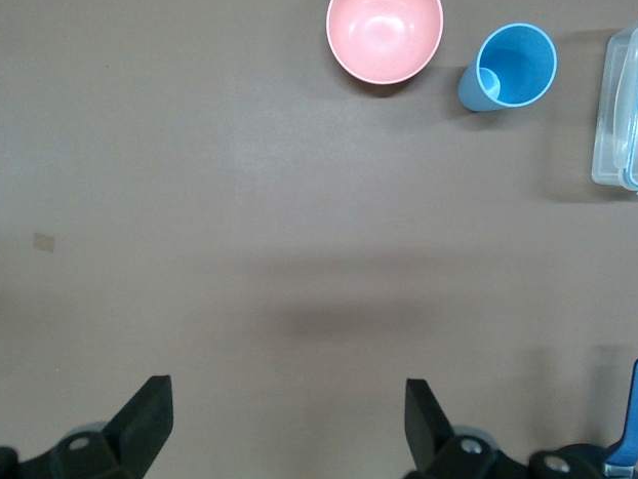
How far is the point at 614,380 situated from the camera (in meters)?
0.560

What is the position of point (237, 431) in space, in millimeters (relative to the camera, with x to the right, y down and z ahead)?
(-122, 288, 591)

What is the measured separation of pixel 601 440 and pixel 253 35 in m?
0.752

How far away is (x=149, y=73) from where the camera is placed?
1.729ft

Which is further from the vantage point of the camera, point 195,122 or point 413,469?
point 413,469

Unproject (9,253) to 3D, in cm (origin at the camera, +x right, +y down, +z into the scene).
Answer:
(-44.7, 2.1, 56.7)

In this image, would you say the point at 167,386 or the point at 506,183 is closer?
the point at 167,386

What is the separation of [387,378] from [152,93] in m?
0.513

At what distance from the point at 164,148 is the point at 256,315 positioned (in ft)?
0.865

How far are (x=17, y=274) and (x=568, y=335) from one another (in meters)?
0.795

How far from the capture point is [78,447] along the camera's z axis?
10.2cm

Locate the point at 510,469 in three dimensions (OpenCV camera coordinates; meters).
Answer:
(0.049, 0.059, 0.101)

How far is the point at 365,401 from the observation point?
0.577m

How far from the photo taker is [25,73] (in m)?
0.532

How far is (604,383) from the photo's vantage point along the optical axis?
22.11 inches

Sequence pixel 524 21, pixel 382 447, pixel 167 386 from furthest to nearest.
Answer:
pixel 382 447, pixel 524 21, pixel 167 386

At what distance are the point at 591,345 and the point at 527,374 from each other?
0.097 m

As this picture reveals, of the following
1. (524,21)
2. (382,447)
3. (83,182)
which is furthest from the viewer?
(382,447)

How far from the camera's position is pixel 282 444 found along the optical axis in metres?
0.591

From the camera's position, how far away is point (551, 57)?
41.1cm

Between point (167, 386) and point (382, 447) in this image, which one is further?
point (382, 447)

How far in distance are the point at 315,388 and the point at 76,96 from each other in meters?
0.524

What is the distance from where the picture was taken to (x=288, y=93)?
0.524 metres
